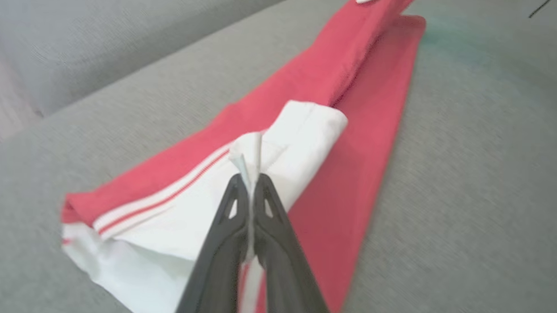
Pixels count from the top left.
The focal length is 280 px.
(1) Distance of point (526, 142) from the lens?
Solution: roughly 266 mm
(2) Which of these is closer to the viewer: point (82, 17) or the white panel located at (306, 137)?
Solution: the white panel located at (306, 137)
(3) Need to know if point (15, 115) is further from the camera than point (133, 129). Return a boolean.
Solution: true
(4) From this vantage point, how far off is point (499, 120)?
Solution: roughly 278 mm
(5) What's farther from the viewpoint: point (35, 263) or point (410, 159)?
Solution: point (410, 159)
